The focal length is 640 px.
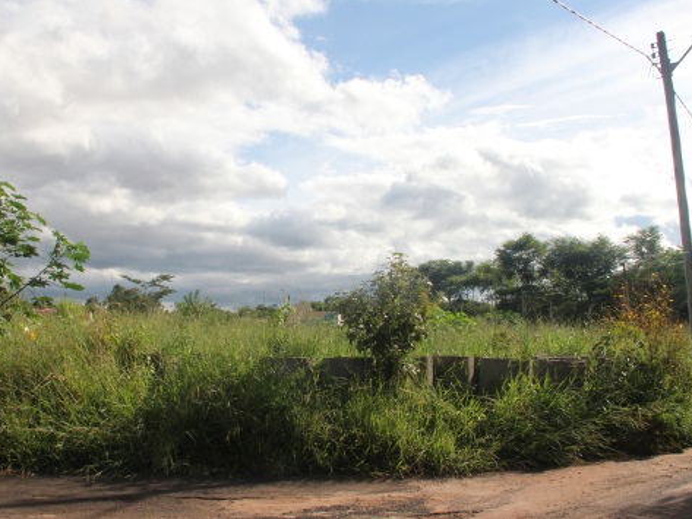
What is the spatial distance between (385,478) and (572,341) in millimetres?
4635

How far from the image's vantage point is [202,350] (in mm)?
7417

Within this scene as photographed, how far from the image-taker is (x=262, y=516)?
4901 millimetres

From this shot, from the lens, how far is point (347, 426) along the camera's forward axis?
6.39m

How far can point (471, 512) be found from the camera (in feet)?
16.9

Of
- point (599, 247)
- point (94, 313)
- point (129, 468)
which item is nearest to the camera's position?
point (129, 468)

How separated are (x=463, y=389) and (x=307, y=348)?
6.19 feet

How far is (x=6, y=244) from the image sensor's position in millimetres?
8039

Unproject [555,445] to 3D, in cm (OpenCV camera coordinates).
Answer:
(217, 193, 679)

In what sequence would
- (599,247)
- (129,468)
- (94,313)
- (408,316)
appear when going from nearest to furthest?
(129,468) < (408,316) < (94,313) < (599,247)

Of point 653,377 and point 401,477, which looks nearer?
point 401,477

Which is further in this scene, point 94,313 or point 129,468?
point 94,313

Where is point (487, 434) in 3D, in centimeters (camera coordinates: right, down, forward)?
(145, 180, 665)

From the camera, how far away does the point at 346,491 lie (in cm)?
559

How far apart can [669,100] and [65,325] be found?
35.7ft

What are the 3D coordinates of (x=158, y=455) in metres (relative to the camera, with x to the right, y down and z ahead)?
(-1.77, 1.85, 5.96)

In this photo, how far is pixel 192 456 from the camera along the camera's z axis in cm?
618

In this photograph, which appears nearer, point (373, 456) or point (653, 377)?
point (373, 456)

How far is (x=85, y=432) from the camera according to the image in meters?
6.17

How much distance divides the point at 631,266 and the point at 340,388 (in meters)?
44.5

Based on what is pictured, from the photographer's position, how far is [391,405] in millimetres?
6622

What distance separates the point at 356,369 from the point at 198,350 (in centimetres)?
188

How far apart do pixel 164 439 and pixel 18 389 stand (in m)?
1.94
